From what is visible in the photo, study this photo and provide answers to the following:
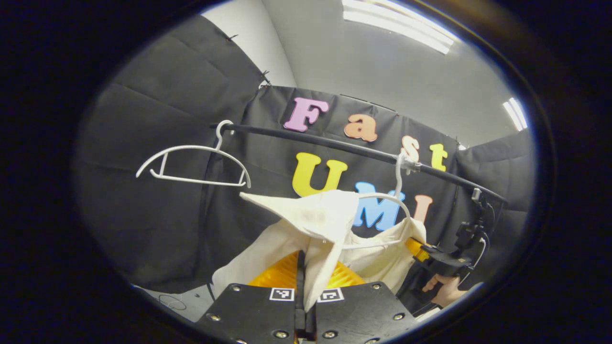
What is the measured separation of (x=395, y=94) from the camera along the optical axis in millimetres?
1803

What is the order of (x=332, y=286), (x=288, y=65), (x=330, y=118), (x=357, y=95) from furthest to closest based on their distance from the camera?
(x=357, y=95) > (x=288, y=65) > (x=330, y=118) > (x=332, y=286)

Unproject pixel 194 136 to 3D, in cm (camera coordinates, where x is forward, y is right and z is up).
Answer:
(75.3, -69.9, 27.1)

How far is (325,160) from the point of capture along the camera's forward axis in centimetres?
102.9

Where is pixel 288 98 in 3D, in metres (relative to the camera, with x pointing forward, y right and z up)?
(1.161, -0.144, 0.742)

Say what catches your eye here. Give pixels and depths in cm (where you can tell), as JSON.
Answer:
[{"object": "black rail", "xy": [334, 143], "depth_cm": 30.3}, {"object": "empty hanger", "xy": [191, 165]}, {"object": "cream shirt", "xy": [315, 220]}]

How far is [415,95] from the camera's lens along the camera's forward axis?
1587 mm

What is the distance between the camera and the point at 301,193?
3.231ft

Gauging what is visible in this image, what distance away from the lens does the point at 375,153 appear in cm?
27.7

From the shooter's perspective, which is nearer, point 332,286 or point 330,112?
point 332,286

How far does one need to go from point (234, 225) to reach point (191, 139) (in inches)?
28.02

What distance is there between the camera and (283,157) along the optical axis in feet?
3.422

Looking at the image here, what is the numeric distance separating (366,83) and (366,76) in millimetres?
186

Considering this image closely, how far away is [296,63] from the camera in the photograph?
1816 millimetres

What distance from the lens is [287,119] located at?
113.6cm

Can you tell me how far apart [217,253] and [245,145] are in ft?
3.225

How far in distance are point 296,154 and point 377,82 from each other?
1.964 metres

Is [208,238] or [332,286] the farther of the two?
[208,238]
